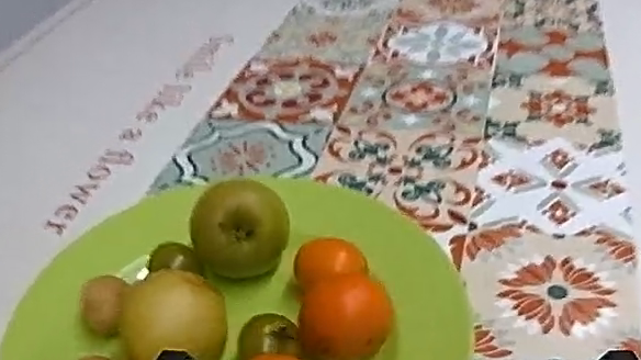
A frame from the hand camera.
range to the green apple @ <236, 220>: 312 millimetres
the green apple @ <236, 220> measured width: 48 millimetres
